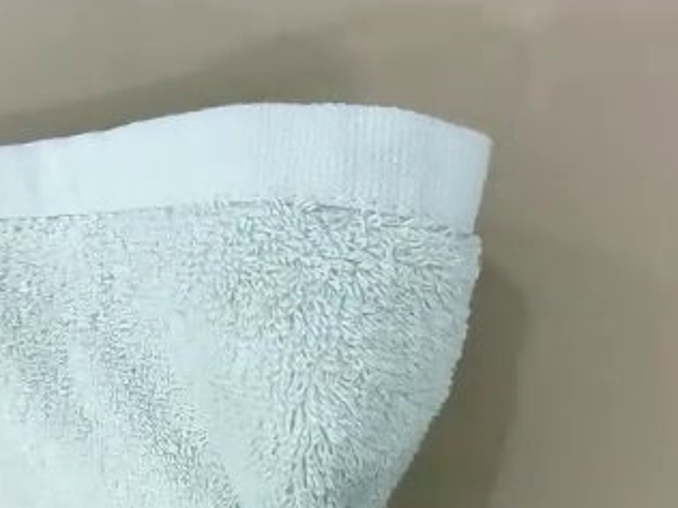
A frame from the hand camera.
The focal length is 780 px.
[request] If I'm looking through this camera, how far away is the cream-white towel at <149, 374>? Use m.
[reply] 0.147 metres.
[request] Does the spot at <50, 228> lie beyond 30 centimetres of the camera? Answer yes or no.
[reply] No.
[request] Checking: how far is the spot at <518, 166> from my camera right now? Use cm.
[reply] 18.3 centimetres.
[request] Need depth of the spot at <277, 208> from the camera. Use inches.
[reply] 5.3 inches.
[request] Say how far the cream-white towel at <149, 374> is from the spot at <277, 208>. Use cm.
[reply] 4.3 centimetres.
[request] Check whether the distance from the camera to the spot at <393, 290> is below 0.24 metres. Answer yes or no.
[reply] Yes.
